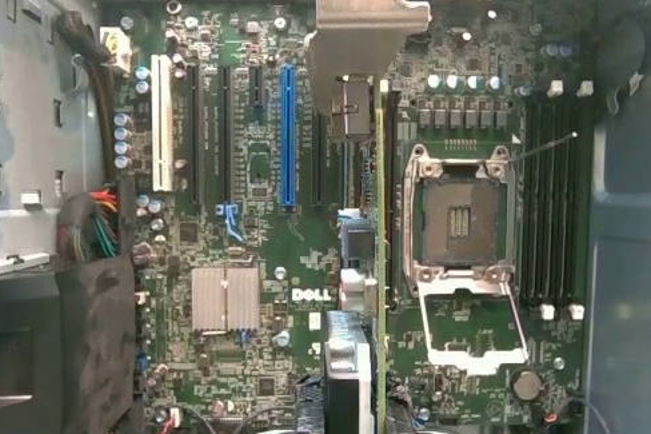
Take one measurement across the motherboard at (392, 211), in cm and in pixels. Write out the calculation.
True size ≈ 30.3 cm
Edge pixels: (138, 219), (586, 206)
Size in pixels = √((586 − 138)² + (219 − 206)²) = 448 px
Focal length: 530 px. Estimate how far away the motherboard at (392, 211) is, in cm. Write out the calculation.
Distance = focal length × true size ÷ size in pixels = 530 × 30.3 ÷ 448 = 35.8 cm
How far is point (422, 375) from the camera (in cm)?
36.3
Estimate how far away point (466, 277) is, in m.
0.354
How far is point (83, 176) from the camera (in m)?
0.319
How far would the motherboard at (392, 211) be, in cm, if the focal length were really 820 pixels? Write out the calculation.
Distance = focal length × true size ÷ size in pixels = 820 × 30.3 ÷ 448 = 55.5 cm
